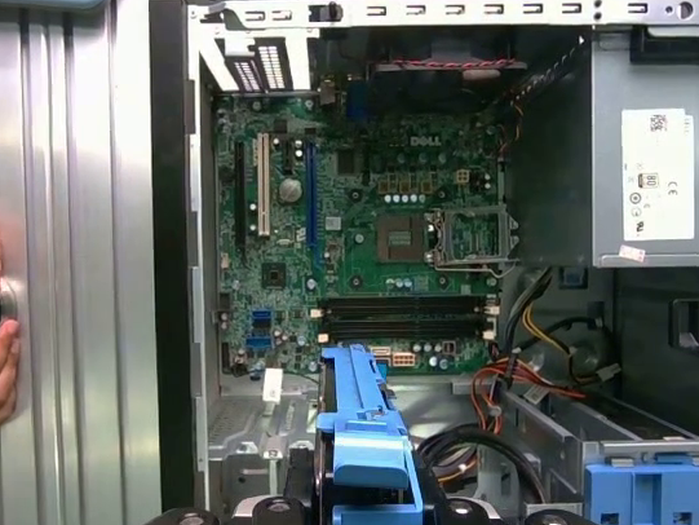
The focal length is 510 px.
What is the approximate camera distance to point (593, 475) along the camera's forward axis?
0.300 meters

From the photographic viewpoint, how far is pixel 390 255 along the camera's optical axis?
444 mm

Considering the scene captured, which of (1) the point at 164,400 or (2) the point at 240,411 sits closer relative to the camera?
(1) the point at 164,400

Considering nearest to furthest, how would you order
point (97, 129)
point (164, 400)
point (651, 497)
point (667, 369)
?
1. point (164, 400)
2. point (651, 497)
3. point (667, 369)
4. point (97, 129)

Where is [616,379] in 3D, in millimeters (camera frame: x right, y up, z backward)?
(234, -103, -454)

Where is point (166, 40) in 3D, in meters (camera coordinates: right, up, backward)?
(-0.103, 0.124, -0.284)

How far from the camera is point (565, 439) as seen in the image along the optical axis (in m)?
0.323

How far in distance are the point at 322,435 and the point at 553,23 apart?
0.873 ft

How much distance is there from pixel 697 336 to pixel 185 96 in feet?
1.104

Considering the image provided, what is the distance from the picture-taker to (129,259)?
0.453 meters

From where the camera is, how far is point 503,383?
437 mm

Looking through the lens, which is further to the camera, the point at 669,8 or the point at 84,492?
the point at 84,492

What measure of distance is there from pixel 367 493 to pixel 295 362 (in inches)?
12.83

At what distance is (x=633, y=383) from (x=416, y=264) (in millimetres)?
208

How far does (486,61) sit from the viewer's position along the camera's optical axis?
30.2 cm

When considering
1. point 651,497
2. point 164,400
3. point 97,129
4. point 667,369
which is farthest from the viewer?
point 97,129

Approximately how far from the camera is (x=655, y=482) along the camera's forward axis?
304 millimetres

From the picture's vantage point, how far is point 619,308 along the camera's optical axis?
45.7 centimetres

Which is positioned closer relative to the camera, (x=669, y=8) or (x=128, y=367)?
(x=669, y=8)

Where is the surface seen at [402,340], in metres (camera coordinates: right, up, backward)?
(0.046, -0.068, -0.446)

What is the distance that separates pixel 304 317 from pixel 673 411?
0.959 ft

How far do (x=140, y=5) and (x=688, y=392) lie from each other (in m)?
0.540

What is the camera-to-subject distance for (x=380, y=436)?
130mm
